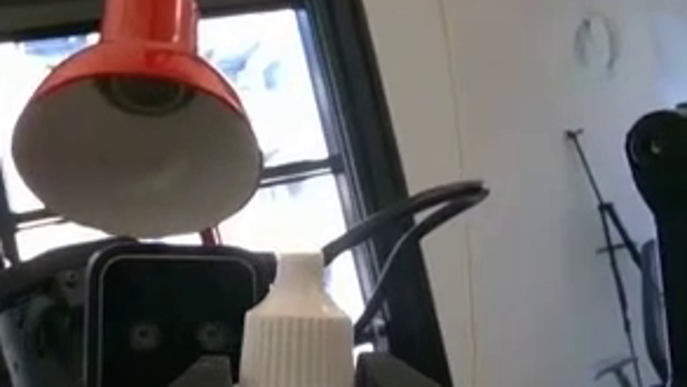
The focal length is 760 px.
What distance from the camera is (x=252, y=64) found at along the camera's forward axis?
10.567 feet

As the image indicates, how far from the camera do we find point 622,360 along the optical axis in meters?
3.256

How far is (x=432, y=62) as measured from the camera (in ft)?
10.698

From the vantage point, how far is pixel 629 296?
3.300 metres

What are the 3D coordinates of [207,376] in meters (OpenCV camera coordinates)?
(-0.018, 0.024, 0.095)

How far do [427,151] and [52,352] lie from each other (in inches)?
117.13

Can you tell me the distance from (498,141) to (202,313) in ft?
10.375

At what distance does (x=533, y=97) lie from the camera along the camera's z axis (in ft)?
11.057

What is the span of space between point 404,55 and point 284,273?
125.48 inches

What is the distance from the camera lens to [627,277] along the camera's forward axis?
130.45 inches

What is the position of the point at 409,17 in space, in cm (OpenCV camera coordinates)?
(25.2, -71.2, 326.4)

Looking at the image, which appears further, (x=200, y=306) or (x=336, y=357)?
(x=200, y=306)

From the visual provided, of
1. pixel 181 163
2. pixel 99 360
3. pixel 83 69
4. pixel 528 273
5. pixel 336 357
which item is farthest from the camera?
pixel 528 273

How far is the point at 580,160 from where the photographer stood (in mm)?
3378

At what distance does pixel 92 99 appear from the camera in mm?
299

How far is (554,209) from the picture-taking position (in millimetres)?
3307

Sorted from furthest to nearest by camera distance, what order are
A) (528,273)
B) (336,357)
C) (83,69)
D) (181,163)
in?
(528,273) > (181,163) > (83,69) > (336,357)

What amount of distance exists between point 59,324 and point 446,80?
3100 mm

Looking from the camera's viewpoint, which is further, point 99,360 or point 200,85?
point 200,85

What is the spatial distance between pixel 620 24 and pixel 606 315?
125.0 centimetres

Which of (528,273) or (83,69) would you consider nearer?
(83,69)

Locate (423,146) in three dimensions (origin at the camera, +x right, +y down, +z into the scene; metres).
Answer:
(0.306, -0.182, 3.179)
